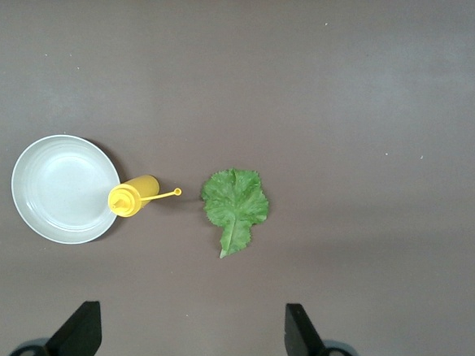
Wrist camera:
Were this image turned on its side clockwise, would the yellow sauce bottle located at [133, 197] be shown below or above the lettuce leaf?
above
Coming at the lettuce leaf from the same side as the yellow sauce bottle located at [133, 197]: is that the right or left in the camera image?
left
